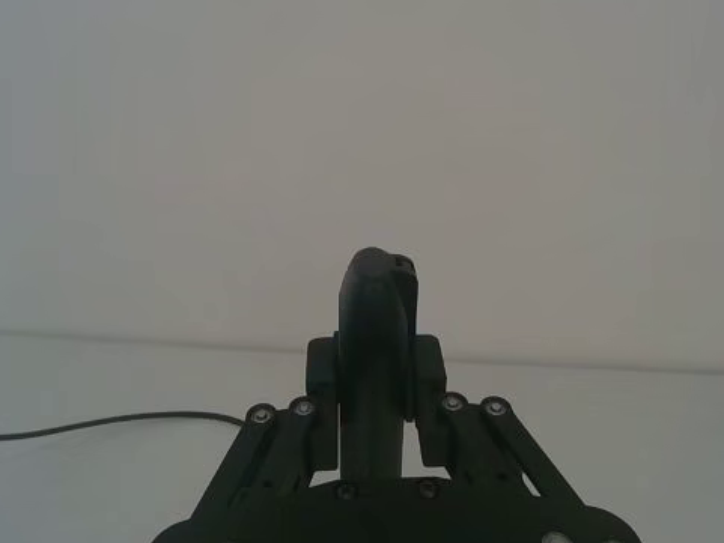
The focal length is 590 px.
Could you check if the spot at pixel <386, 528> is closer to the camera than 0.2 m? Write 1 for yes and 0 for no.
1
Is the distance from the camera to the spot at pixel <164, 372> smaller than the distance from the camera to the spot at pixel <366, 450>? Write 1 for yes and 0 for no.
0
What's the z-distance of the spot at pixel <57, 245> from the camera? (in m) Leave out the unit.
0.590
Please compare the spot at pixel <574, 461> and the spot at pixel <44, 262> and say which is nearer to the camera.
spot at pixel <574, 461>
